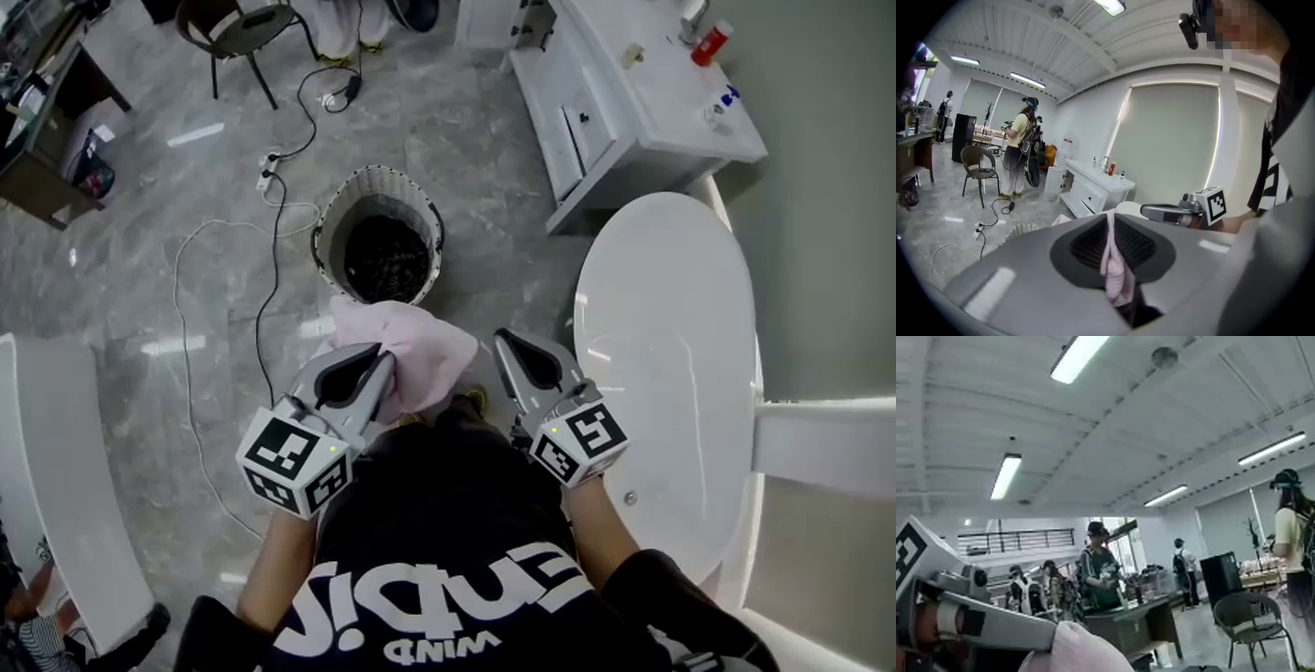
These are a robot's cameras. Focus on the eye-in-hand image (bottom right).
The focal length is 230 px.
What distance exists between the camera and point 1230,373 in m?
2.178

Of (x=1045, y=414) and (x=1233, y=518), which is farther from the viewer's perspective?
(x=1233, y=518)

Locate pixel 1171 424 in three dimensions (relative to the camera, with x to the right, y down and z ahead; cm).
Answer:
(82.1, -108.4, 308.1)

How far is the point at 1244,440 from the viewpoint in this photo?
3169 millimetres

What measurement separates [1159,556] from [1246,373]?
3.788m

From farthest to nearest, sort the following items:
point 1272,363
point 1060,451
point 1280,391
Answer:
point 1060,451 → point 1280,391 → point 1272,363

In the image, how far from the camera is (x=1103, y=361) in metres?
2.092

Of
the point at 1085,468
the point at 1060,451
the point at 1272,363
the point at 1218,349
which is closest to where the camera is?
the point at 1218,349

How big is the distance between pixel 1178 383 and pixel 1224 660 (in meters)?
2.906

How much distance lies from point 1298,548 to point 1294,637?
0.665 meters

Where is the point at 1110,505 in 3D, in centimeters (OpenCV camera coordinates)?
(9.5, 3.1, 520.2)

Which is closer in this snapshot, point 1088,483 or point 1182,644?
point 1182,644

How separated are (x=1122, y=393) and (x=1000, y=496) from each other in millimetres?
2216

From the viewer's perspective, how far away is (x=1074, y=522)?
17.511 feet

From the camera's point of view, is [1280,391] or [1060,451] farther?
[1060,451]

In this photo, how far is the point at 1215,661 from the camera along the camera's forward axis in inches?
67.73

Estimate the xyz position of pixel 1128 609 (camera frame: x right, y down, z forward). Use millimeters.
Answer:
(168, 971, 2069)

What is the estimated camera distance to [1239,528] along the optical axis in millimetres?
3658

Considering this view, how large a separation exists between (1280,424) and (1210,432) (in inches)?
41.11

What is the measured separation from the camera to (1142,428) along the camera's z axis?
10.237ft

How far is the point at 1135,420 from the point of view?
9.700 feet

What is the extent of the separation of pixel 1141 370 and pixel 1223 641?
3.053 metres

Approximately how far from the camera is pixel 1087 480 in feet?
14.357
